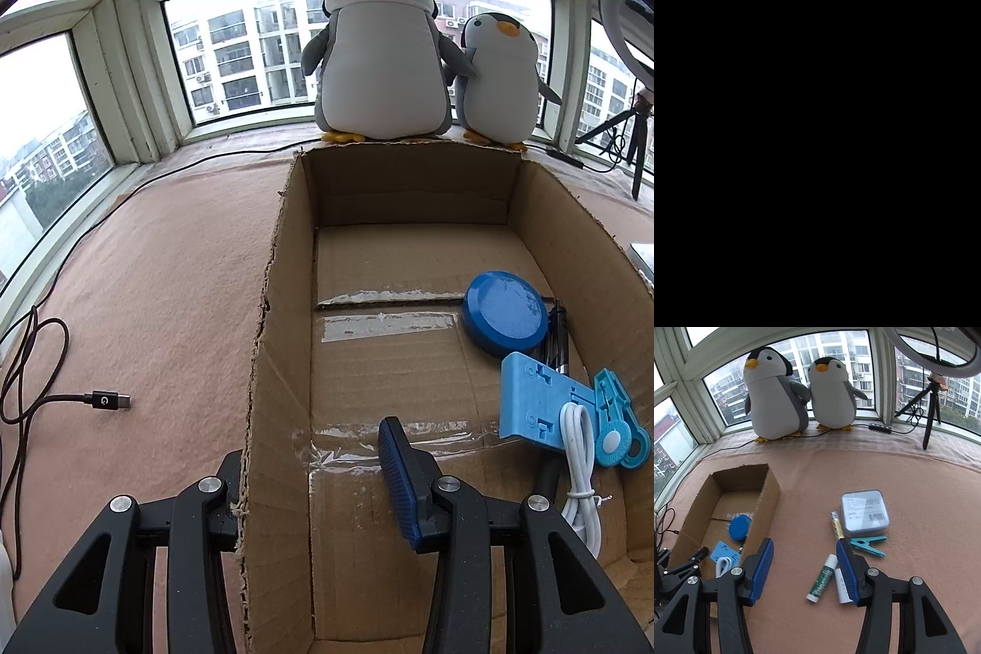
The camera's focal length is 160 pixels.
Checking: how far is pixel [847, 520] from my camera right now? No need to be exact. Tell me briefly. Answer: Looking through the camera, pixel [847, 520] is about 22 cm away.
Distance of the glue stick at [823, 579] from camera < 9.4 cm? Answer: no
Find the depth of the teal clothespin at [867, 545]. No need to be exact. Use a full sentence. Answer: The image puts the teal clothespin at [867, 545] at a depth of 20 cm.
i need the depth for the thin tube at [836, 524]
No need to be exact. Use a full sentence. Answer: The z-distance from the camera to the thin tube at [836, 524] is 22 cm.
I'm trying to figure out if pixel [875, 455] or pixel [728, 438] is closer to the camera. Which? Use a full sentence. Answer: Between pixel [875, 455] and pixel [728, 438], the one closer to the camera is pixel [875, 455].
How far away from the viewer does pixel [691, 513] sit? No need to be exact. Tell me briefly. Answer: Along the camera's viewing axis, pixel [691, 513] is 23 cm out.
